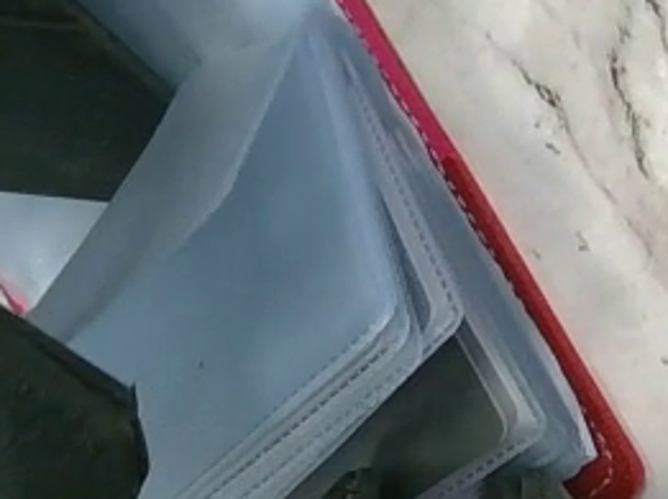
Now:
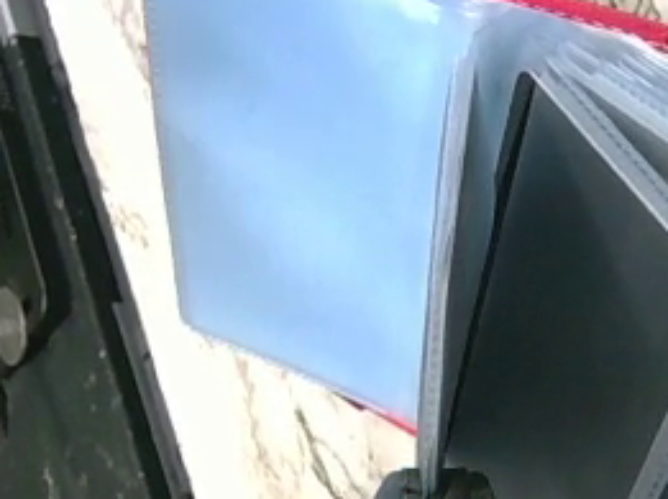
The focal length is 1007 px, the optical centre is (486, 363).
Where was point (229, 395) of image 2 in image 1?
hidden
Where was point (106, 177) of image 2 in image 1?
out of view
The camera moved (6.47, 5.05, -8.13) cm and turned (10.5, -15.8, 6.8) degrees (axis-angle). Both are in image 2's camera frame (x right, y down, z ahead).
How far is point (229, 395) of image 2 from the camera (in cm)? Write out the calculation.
Same point in image 1: hidden, so can't triangulate
Estimated depth: about 28.8 cm
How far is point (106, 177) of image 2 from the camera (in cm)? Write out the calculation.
Same point in image 1: out of view, so can't triangulate
Estimated depth: about 33.2 cm
